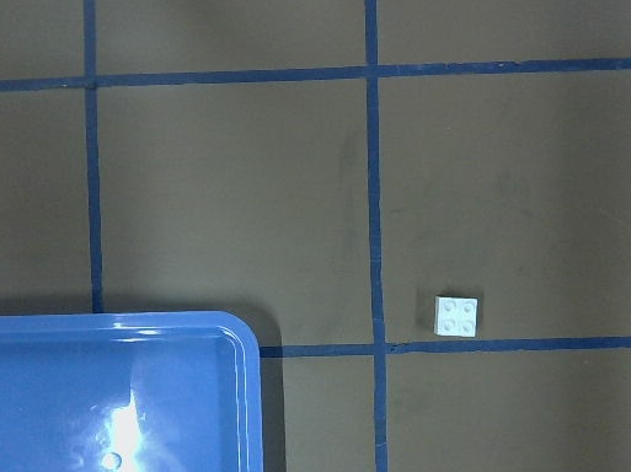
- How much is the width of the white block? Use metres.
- ~0.033 m
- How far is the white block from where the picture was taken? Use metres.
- ~0.477 m
